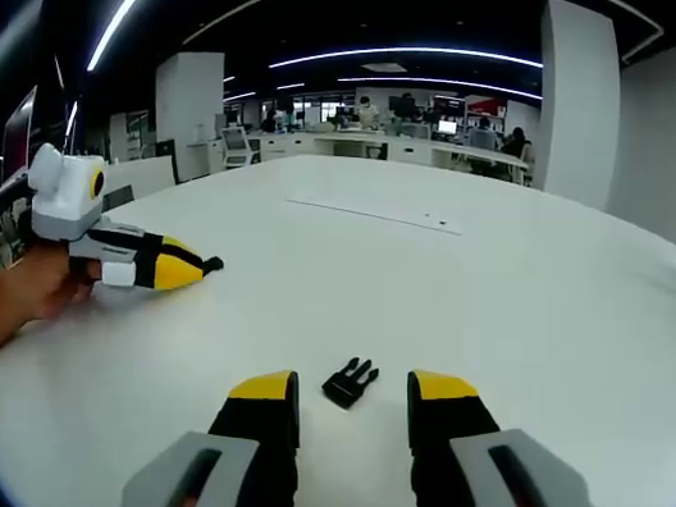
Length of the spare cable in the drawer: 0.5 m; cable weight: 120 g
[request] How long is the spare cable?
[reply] 0.5 m
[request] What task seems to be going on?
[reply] Picking up a small black part
[request] Looking at this photo, what's the depth of point <144, 371> in metres?
[reply] 0.136 m
[request] Which one is closer up, the white table near <523, 311> or the buckle near <350, 383>?
[reply] The buckle
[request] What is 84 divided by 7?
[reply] 12
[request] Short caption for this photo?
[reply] Gripper over a white table in an office
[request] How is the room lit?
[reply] By bright strip lights on a dark ceiling
[request] Can you tell how far point <384, 315> is from the camera in metres?
[reply] 0.202 m
